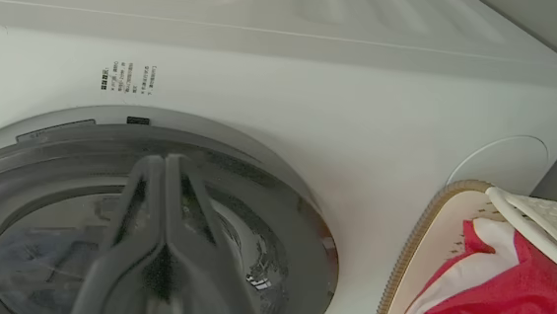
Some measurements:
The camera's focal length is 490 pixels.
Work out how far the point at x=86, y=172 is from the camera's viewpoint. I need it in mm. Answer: Roughly 415 mm.
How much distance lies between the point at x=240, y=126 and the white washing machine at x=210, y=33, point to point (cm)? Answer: Roughly 9.1 cm.
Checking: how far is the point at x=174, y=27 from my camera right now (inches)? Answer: Roughly 16.8 in.
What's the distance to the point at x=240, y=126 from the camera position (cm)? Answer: Roughly 46.1 cm.
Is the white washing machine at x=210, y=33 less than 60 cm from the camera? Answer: Yes.
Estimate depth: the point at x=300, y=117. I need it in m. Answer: Roughly 0.471 m.
